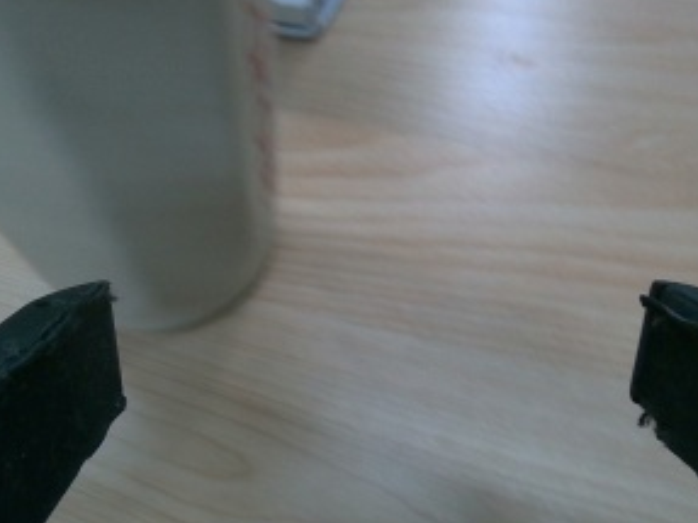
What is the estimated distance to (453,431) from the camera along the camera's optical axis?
0.139m

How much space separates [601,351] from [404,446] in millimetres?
64

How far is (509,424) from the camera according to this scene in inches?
5.54

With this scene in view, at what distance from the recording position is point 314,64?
23.3cm

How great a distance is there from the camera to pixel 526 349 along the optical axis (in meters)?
0.154

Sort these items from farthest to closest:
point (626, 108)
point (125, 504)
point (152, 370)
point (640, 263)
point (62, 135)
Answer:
point (626, 108) → point (640, 263) → point (152, 370) → point (125, 504) → point (62, 135)

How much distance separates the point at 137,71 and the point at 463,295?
0.112 m

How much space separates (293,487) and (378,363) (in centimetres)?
4.0

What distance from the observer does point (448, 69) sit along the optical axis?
0.756 ft

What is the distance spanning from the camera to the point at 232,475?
13.2cm

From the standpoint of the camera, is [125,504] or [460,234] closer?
[125,504]

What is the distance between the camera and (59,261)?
0.418ft

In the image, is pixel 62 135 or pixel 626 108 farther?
pixel 626 108

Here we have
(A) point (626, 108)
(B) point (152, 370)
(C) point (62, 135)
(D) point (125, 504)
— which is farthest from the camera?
(A) point (626, 108)

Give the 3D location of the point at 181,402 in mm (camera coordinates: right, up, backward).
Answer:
(-46, -39, -143)

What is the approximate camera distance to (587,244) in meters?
0.176

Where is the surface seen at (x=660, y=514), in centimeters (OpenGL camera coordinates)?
(7.5, -6.1, -12.8)

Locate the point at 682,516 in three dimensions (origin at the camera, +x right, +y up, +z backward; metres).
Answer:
(0.080, -0.061, -0.128)

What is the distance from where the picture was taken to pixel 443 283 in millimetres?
166

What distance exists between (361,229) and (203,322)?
0.060 meters

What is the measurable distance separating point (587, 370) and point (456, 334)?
0.037 m

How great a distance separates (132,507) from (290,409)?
0.148 ft

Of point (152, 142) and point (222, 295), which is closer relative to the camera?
point (152, 142)
